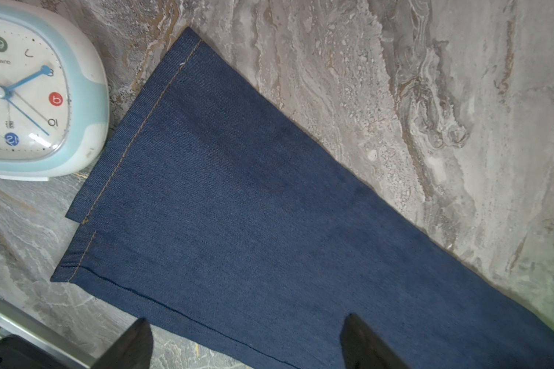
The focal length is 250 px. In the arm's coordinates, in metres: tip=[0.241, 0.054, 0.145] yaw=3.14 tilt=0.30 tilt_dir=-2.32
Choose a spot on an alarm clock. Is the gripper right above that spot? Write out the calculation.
Alarm clock: pixel (0, 83)
Where the gripper would land: (212, 209)
Error right in the picture ≈ -0.126 m
Error up in the picture ≈ 0.094 m
Picture right, in the arm's axes = (cos(yaw), sin(yaw)) = (cos(3.14), sin(3.14)) = (-1.000, 0.002)
Picture up, in the arm's axes = (-sin(yaw), cos(yaw)) = (-0.002, -1.000)
Move = error right * picture right + error up * picture up = -0.126 * (-1.000, 0.002) + 0.094 * (-0.002, -1.000) = (0.126, -0.094) m
New position = tip + move = (0.241, 0.054) + (0.126, -0.094) = (0.367, -0.040) m
Distance to move = sqrt(0.126^2 + (-0.094)^2) = 0.157 m
Lined up (within 0.02 m)? 0.157 >= 0.02, so no
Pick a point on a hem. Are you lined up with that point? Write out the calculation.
Hem: pixel (126, 142)
Where the gripper would land: (212, 209)
Error right in the picture ≈ -0.066 m
Error up in the picture ≈ 0.057 m
Picture right, in the arm's axes = (cos(yaw), sin(yaw)) = (cos(3.14), sin(3.14)) = (-1.000, 0.002)
Picture up, in the arm's axes = (-sin(yaw), cos(yaw)) = (-0.002, -1.000)
Move = error right * picture right + error up * picture up = -0.066 * (-1.000, 0.002) + 0.057 * (-0.002, -1.000) = (0.066, -0.057) m
New position = tip + move = (0.241, 0.054) + (0.066, -0.057) = (0.307, -0.003) m
Distance to move = sqrt(0.066^2 + (-0.057)^2) = 0.087 m
Lined up (within 0.02 m)? 0.087 >= 0.02, so no
